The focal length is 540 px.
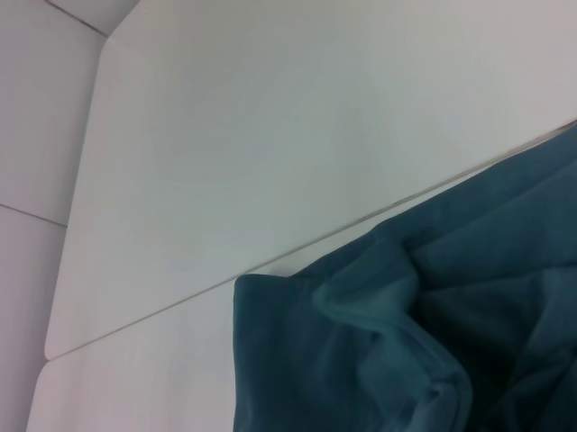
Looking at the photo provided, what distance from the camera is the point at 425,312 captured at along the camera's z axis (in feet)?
0.976

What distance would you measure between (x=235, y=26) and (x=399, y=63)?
0.296 m

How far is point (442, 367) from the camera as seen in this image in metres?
0.265

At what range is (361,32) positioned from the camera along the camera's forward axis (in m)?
0.465

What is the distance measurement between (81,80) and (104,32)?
0.386ft

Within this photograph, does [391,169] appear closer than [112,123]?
Yes

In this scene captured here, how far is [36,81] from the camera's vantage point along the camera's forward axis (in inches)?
35.89

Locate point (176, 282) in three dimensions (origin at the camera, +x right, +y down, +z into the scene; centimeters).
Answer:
(-11.9, 6.5, 55.3)

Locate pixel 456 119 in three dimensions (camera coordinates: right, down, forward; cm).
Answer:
(10.6, -6.5, 35.9)

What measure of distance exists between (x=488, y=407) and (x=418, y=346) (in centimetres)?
4.1

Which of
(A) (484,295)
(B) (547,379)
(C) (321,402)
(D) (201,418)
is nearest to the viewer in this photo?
(B) (547,379)

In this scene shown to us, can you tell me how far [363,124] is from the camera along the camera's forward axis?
0.423 metres

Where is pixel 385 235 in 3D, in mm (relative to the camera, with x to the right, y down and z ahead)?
(61, 11, 361)

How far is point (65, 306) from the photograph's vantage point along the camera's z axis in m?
0.747

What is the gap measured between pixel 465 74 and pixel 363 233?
12.6 cm

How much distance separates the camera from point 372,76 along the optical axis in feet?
1.426

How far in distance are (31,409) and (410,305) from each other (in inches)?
24.44

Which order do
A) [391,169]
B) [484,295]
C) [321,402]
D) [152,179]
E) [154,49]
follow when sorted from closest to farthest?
[484,295], [321,402], [391,169], [152,179], [154,49]

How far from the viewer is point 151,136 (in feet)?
2.374

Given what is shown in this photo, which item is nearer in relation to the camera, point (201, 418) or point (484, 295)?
point (484, 295)

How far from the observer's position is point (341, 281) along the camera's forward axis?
0.344 meters

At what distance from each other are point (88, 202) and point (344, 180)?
0.524 meters
